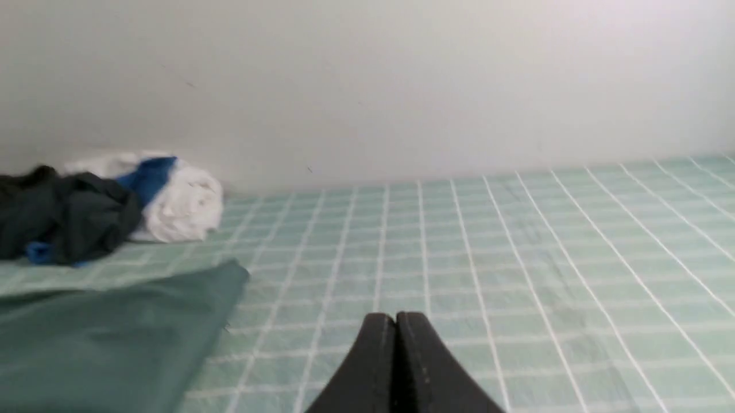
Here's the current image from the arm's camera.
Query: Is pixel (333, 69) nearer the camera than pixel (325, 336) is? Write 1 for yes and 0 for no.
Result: 0
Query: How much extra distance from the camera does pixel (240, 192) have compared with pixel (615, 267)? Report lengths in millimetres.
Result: 317mm
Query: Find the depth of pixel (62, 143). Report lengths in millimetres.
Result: 795mm
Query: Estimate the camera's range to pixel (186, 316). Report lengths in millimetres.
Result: 420mm
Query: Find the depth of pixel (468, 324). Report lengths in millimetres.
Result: 433mm
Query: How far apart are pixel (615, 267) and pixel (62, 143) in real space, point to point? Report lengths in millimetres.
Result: 781mm
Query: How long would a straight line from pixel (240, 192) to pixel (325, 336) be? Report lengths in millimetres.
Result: 426mm
